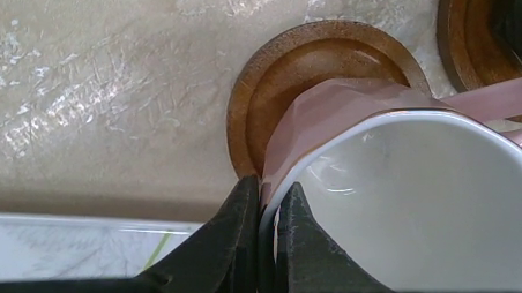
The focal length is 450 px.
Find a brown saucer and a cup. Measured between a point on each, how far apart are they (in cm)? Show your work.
Brown saucer: pixel (313, 53), depth ≈ 22.3 cm
Cup: pixel (433, 200), depth ≈ 16.3 cm
Difference across the image ≈ 7.4 cm
Depth difference = 22.3 - 16.3 = 6.0 cm
Total distance = √(difference across the image² + depth difference²) = √(7.4² + 6.0²) = 9.5 cm
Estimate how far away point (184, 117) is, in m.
0.226
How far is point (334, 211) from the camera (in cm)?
19.6
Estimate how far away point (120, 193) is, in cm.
22.6
